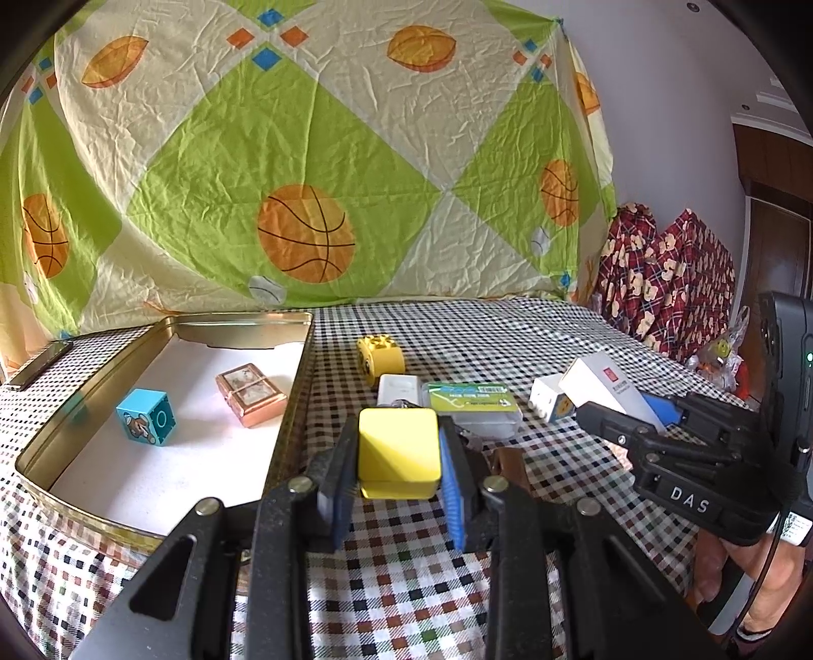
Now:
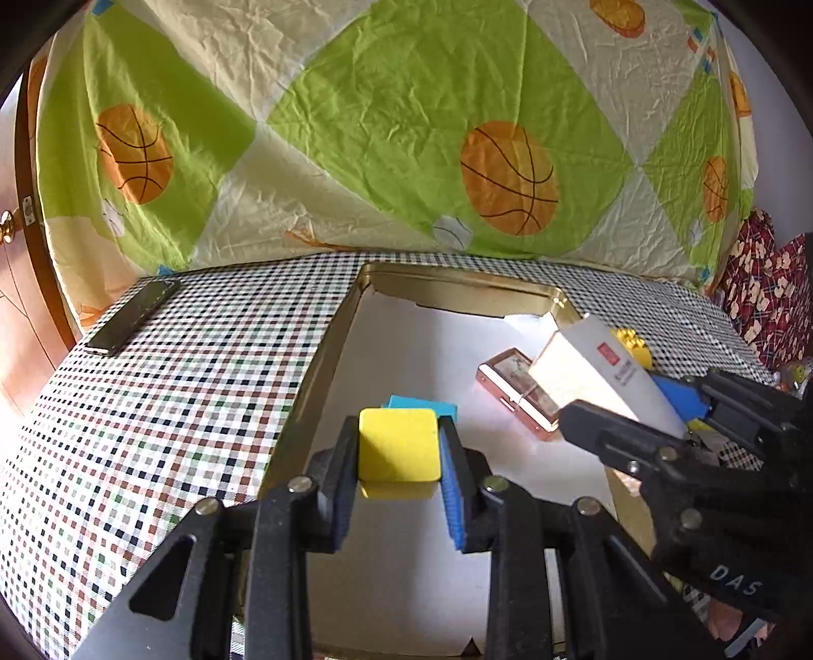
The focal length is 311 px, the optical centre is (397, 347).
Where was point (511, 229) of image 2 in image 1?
[313, 277]
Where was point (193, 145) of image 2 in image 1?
[81, 232]
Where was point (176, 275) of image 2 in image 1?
[72, 339]
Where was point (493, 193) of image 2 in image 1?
[288, 248]
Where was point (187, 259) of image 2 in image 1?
[77, 325]
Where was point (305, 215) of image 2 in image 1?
[153, 288]
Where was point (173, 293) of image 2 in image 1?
[67, 351]
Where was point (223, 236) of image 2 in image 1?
[101, 307]
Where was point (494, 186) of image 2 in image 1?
[288, 242]
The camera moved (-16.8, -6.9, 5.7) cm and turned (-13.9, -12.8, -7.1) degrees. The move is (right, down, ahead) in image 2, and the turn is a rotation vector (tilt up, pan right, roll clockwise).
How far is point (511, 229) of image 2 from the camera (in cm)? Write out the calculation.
In image 1: (313, 277)
Lens distortion: too large to triangulate
Depth by eye ≈ 39.4 cm
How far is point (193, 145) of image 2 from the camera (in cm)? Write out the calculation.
In image 1: (81, 232)
Lens distortion: too large to triangulate
Depth by eye ≈ 26.5 cm
